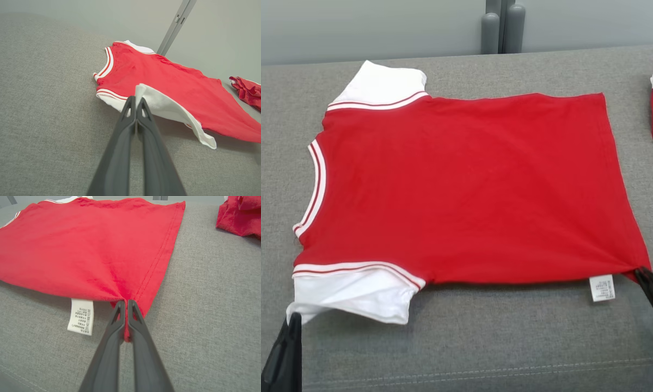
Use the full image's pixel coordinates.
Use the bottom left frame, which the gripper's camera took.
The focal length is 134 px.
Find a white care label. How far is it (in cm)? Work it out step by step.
Pixel: (81, 317)
Opposite edges: (79, 333), (83, 299)
Size in the image = √((83 − 79)² + (333 − 299)²) = 34 px
Actual size ≈ 3.0 cm
Distance from the camera = focal length × actual size ÷ size in the image = 134 × 3.0 ÷ 34 = 11.8 cm
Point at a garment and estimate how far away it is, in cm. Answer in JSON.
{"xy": [88, 250], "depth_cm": 21.3}
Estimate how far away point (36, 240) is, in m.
0.251
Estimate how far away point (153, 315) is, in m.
0.145
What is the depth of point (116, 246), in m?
0.209
